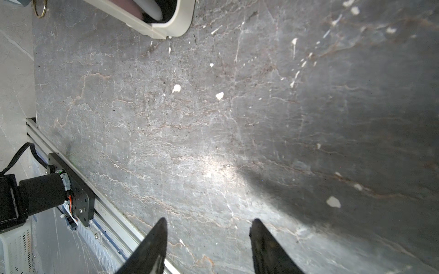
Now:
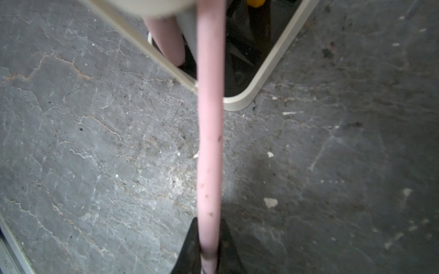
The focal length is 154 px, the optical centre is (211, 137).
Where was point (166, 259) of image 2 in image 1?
[176, 164]
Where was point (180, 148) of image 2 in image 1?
[164, 91]
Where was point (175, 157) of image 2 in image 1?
[163, 98]
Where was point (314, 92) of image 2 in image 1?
[224, 8]
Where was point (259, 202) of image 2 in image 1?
[214, 99]
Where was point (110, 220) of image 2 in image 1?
[142, 156]
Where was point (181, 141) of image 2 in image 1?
[164, 86]
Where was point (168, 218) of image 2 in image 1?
[170, 138]
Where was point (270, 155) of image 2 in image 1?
[211, 65]
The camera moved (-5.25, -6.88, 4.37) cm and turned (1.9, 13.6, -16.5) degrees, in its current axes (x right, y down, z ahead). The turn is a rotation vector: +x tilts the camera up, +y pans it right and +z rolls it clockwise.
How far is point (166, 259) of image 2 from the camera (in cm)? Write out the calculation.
In image 1: (176, 164)
Lens distortion: small, but non-square pixels can throw off triangulation
Depth by eye ~ 11.4 cm
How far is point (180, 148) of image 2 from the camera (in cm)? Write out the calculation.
In image 1: (164, 91)
Lens distortion: small
Without the rotation = (164, 91) rotated by (-1.9, -13.6, 16.5) degrees = (138, 74)
Shift in y = 74 - 148 = -74 px
Pixels from centre = 74 - 137 = -63 px
Depth = (focal length * move down - pixels from centre * move ahead) / shift = (154 * (-6.88) - (-63) * 4.37) / (-74) = (-1059.52 - (-275.31)) / (-74) = -784.21 / (-74) = 10.6 cm
